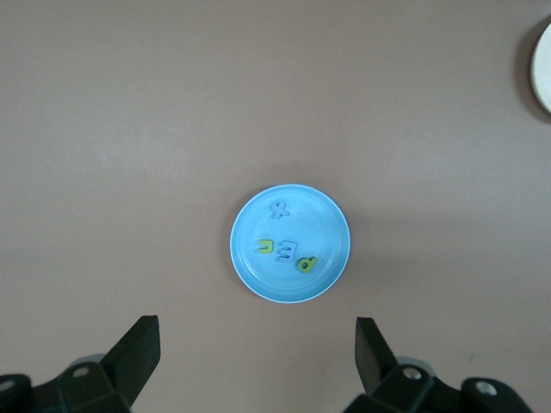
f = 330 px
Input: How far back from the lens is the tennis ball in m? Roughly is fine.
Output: Tennis ball not found.
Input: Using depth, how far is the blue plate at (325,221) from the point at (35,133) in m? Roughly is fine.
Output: 0.49 m.
